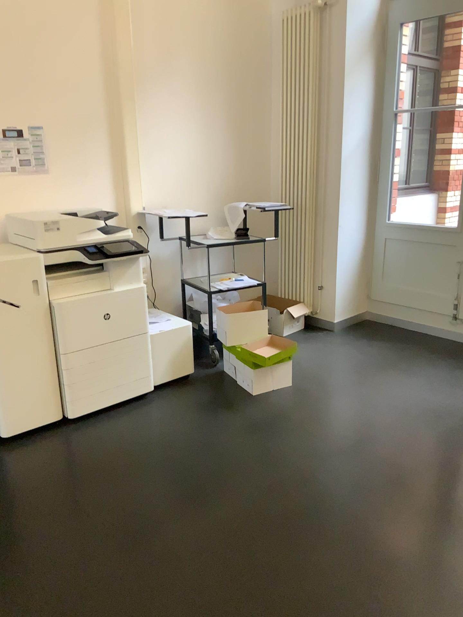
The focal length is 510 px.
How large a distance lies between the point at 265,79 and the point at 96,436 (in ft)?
10.9

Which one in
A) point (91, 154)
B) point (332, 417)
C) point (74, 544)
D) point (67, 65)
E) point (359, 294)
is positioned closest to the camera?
point (74, 544)

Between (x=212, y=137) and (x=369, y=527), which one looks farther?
(x=212, y=137)

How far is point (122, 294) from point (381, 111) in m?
2.73

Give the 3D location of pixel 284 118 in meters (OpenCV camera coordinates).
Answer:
(0.47, -1.60, 4.48)

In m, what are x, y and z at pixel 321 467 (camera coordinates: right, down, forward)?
(0.44, 0.81, 2.51)

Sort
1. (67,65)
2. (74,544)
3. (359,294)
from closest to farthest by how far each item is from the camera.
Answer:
(74,544), (67,65), (359,294)

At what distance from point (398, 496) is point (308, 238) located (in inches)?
102

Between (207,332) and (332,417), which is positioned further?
(207,332)

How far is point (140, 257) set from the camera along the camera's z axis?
3.06 meters

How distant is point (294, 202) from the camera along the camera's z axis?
4.56m

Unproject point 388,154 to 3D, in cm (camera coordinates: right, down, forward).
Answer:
(134, -125, 436)

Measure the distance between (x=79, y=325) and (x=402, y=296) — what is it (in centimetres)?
281

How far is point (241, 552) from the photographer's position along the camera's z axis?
1980 millimetres

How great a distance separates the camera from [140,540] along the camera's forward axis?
2.05 meters

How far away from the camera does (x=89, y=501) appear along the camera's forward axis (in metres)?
2.29

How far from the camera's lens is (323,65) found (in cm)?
406

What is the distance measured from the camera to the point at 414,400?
10.4 ft

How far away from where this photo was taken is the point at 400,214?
4504 mm

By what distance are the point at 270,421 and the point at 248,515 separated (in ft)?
2.69

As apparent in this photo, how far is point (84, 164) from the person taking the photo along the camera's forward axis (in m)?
3.56

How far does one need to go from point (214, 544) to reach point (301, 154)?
3.30 metres

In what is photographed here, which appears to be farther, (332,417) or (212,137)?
(212,137)
